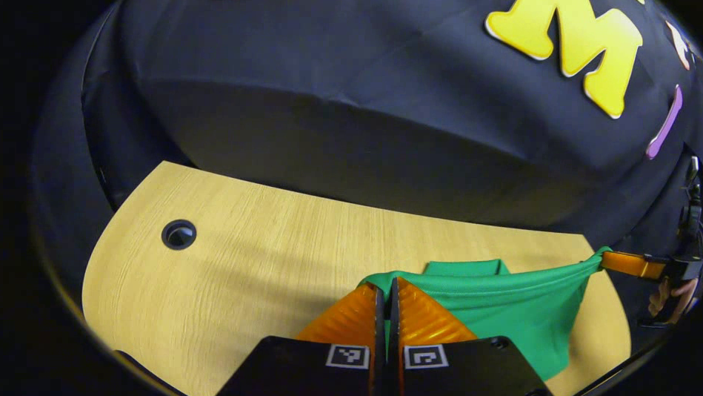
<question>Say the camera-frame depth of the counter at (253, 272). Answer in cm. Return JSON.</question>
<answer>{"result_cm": 24.5}</answer>
